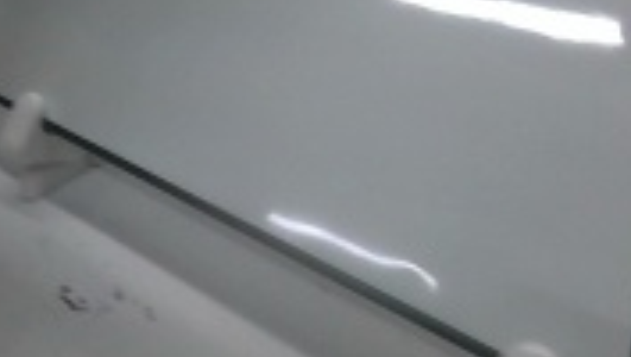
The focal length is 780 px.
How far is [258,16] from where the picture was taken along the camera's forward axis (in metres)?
0.21

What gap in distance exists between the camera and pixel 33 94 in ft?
0.79

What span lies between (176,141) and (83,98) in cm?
4.1

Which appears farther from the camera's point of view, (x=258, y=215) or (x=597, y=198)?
(x=258, y=215)

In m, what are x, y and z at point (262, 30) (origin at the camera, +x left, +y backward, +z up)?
(0.015, -0.208, 0.040)

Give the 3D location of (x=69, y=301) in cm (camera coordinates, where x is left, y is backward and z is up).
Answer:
(7.0, -21.4, -3.5)

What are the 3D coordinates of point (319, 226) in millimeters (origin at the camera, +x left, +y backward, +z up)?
(0, -190, -12)

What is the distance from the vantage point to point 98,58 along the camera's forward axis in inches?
9.20

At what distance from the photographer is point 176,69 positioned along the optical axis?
0.22 meters

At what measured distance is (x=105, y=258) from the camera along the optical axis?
229mm

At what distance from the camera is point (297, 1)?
8.02 inches

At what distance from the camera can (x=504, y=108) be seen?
6.88 inches

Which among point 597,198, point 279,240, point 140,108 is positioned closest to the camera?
point 597,198

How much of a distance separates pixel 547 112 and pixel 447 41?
2.9cm

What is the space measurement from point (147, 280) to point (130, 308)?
1.2 cm

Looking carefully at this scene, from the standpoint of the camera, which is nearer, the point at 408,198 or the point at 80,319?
the point at 408,198

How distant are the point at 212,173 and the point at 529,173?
0.267 ft

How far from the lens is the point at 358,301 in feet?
0.71

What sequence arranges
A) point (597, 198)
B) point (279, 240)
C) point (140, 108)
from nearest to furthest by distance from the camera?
point (597, 198), point (279, 240), point (140, 108)

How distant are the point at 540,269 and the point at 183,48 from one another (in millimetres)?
113

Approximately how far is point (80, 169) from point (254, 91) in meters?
0.09

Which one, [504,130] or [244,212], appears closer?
[504,130]

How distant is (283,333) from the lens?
0.679 ft
